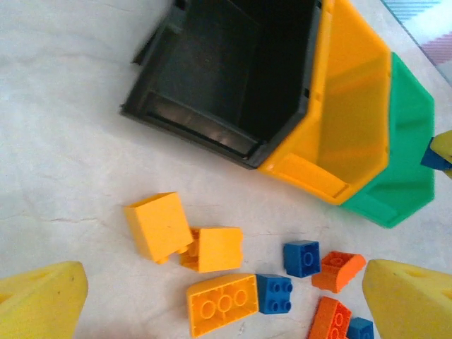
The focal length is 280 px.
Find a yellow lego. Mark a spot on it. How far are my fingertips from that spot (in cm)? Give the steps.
Where the fingertips would meet: at (224, 275), depth ≈ 9.3 cm
Yellow lego: at (219, 301), depth ≈ 21.6 cm
Ahead = object depth - fingertip depth = 21.6 - 9.3 = 12.3 cm
Right of the fingertips ≈ -0.3 cm
Down from the fingertips ≈ 6.8 cm
Total distance = √(ahead² + right² + down²) = √(12.3² + (-0.3)² + 6.8²) = 14.1 cm
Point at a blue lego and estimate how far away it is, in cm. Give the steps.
Pixel: (275, 287)
Edge pixels: (274, 275), (274, 313)
Apparent size = 313 - 275 = 38 px
Actual size ≈ 3.3 cm
Distance = focal length × actual size / apparent size = 280 × 3.3 / 38 = 24.3 cm
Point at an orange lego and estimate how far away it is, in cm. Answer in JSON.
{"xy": [341, 266], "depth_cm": 30.6}
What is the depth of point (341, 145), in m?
0.314
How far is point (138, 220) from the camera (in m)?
0.179
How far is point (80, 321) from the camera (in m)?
0.181
